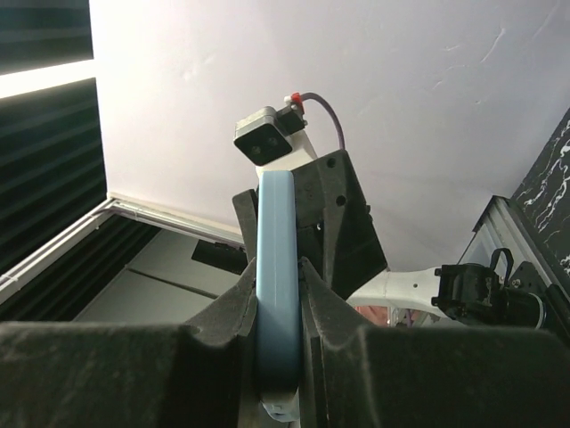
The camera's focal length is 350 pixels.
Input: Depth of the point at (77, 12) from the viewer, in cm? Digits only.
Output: 217.8
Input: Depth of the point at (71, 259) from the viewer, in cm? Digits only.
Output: 275.5
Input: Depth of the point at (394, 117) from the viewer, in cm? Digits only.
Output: 70.1
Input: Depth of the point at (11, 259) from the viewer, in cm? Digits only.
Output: 217.8
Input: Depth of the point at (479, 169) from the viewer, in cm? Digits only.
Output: 71.3
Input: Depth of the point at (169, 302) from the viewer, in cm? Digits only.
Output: 322.0
